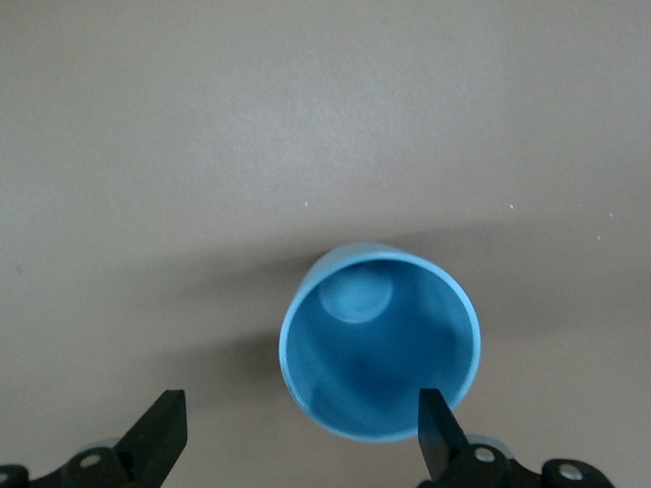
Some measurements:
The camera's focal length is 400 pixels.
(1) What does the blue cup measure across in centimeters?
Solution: 8.3cm
